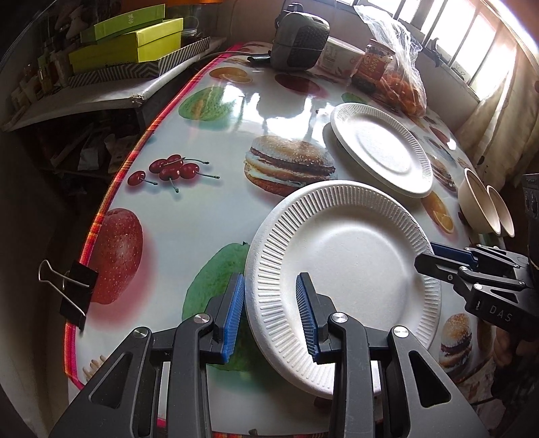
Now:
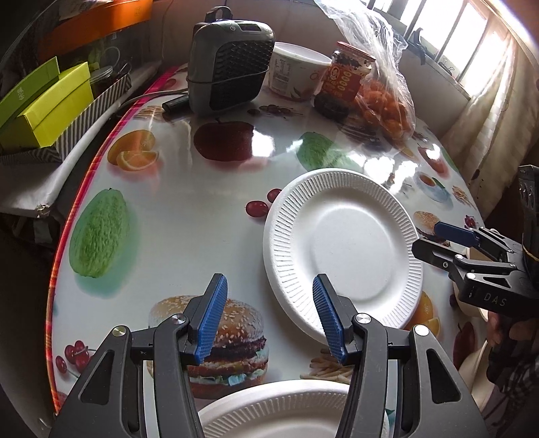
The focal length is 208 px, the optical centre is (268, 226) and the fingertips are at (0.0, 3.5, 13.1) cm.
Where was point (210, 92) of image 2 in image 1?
[289, 54]
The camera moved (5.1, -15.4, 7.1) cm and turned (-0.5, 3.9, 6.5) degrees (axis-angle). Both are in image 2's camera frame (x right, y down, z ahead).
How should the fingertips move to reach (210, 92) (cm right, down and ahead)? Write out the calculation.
In image 1: (289, 54)
Lens distortion: too large to triangulate
Depth ≈ 19.8 cm
Right of the camera ≈ -6.7 cm
Down from the camera ≈ -15.5 cm
From the fingertips = (right, down, depth) - fingertips = (-6.7, -15.5, 19.8) - (0.0, 3.5, 13.1) = (-6.7, -19.0, 6.7) cm
Between the fingers? no
